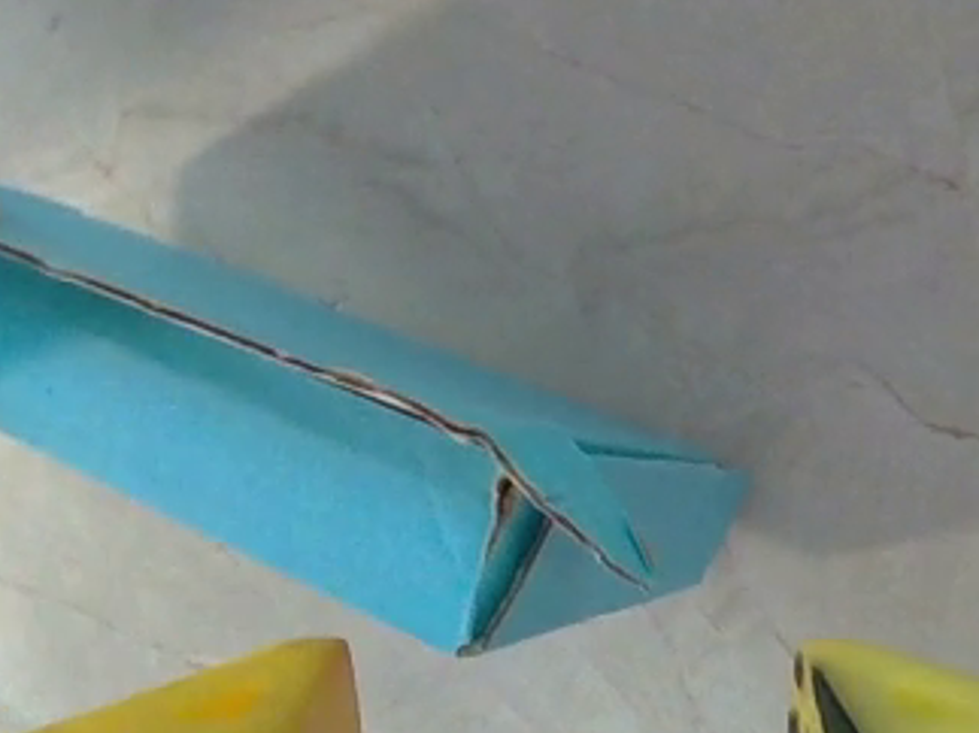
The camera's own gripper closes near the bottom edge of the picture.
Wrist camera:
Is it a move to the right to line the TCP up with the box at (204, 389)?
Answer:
no
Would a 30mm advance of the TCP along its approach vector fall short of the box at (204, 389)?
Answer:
yes
